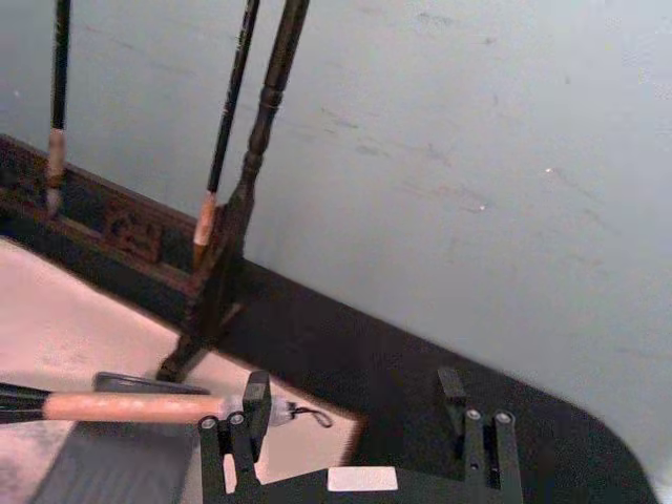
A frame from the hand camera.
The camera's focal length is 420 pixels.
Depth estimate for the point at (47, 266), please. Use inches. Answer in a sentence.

The point at (47, 266) is at a depth of 14.1 in.

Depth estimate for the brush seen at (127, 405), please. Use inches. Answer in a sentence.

The brush seen at (127, 405) is at a depth of 7.6 in.

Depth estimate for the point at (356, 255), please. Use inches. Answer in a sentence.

The point at (356, 255) is at a depth of 17.5 in.

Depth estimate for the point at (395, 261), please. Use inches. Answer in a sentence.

The point at (395, 261) is at a depth of 17.1 in.

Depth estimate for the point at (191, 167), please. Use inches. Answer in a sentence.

The point at (191, 167) is at a depth of 18.2 in.

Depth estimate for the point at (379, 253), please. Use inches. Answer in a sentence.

The point at (379, 253) is at a depth of 17.1 in.

